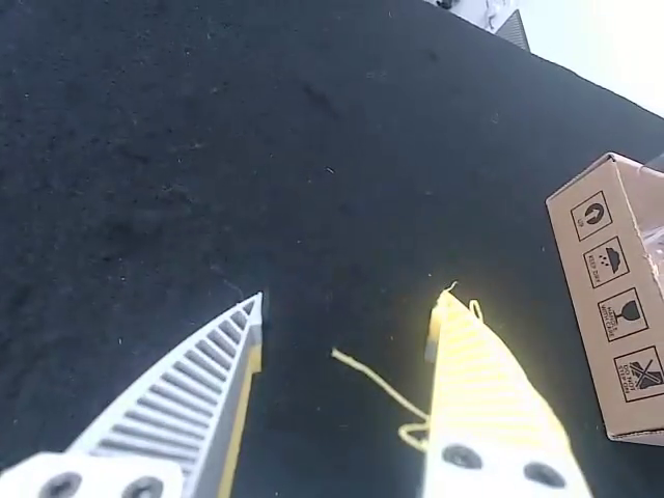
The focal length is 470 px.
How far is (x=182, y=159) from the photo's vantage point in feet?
0.743

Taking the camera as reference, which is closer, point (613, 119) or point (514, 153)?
point (514, 153)

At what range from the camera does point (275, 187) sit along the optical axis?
0.786 ft

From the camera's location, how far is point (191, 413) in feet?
0.307

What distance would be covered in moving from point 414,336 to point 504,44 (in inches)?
11.81

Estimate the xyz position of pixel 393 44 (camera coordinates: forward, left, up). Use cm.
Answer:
(34.2, -5.4, 14.5)

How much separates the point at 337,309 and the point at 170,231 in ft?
0.272

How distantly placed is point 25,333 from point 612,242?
289 millimetres

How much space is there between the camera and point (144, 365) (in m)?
0.178

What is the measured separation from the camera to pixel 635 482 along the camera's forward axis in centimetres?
23.6

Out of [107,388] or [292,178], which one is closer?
[107,388]

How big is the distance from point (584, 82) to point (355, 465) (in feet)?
1.321

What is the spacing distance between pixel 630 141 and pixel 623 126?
18mm

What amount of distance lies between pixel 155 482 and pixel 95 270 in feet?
0.440

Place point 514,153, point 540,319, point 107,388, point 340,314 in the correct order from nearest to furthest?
1. point 107,388
2. point 340,314
3. point 540,319
4. point 514,153

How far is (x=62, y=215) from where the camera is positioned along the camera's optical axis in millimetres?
193

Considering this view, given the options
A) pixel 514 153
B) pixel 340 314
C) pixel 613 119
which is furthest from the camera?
pixel 613 119

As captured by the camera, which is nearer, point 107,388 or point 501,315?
point 107,388

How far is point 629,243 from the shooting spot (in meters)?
0.256

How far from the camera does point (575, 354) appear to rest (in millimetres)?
263

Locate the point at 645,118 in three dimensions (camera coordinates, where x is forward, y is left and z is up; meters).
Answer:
(0.440, -0.304, 0.117)

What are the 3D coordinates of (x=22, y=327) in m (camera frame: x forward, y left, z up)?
(0.169, 0.106, -0.030)

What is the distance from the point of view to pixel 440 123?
0.319m
